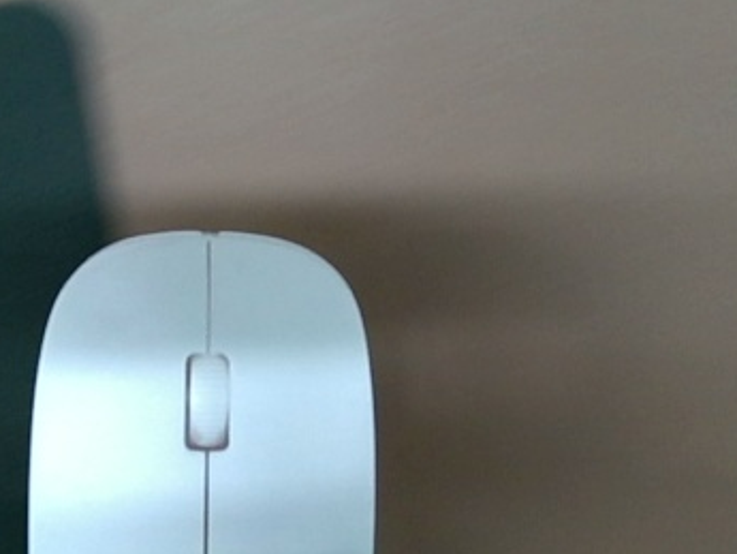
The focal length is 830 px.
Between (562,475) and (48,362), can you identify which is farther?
(562,475)

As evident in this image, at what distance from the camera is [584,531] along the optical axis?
209mm

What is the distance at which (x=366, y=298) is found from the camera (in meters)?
0.191

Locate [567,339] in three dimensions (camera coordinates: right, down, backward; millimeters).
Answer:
(45, 14, -198)

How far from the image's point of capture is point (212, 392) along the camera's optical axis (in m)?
0.136

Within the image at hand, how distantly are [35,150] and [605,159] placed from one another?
0.412ft

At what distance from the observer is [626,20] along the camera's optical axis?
0.185 meters

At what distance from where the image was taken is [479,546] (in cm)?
20.7

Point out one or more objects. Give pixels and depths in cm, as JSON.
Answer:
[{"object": "mouse", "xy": [201, 493], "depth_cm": 13.4}]

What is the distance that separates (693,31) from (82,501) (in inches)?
6.14

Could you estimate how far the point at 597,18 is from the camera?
0.604 ft

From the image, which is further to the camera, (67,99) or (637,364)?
(637,364)

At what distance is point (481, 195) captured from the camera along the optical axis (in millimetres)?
189

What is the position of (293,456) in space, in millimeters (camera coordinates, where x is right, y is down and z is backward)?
(-13, 30, -139)

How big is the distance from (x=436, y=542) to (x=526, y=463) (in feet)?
0.096

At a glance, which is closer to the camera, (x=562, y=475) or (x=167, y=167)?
(x=167, y=167)

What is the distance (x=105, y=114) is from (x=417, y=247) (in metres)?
0.075

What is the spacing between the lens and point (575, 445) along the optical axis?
204 mm
